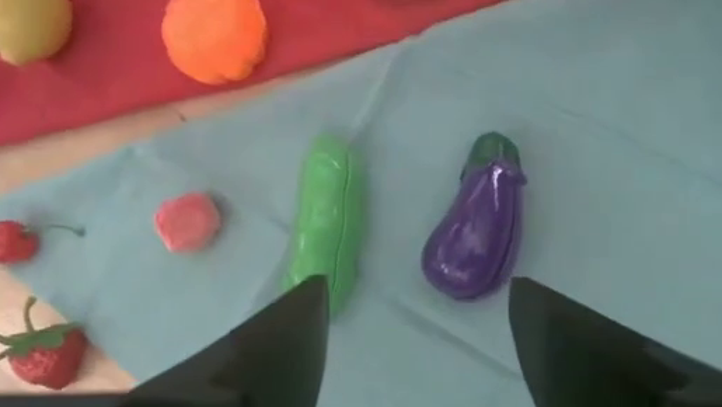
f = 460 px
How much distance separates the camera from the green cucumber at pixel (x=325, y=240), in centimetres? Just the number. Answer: 20.3
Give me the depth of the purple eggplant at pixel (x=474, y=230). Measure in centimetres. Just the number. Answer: 18.1
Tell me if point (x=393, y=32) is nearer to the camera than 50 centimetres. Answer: yes
